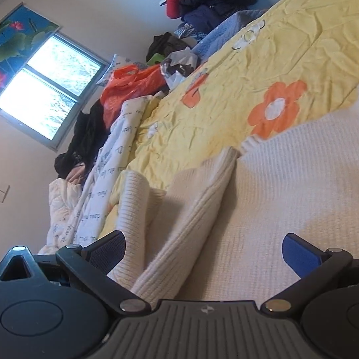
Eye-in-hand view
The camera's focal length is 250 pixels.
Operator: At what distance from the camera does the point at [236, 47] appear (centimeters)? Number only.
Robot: 49.9
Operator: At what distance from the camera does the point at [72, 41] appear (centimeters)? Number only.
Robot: 217.5
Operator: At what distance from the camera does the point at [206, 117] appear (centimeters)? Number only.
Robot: 44.3
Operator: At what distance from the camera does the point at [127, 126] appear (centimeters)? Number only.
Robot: 74.5
